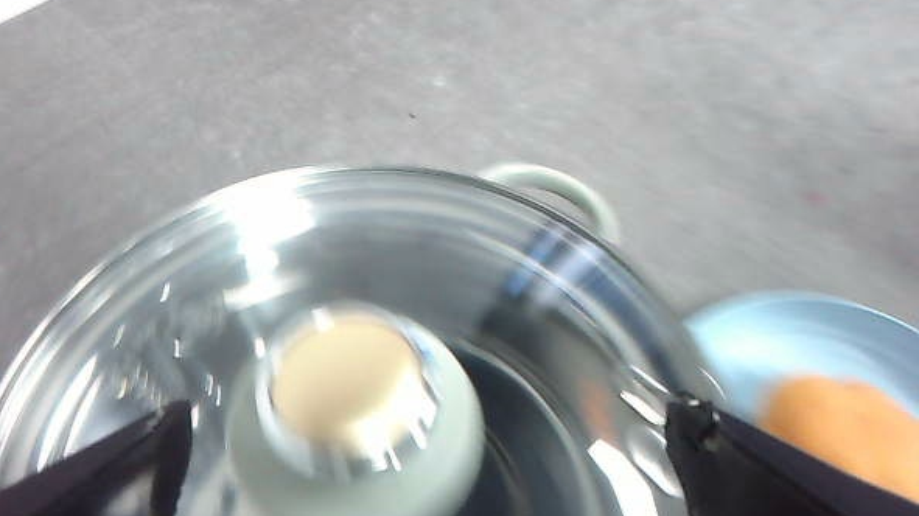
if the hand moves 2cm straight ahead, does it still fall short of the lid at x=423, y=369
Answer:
Yep
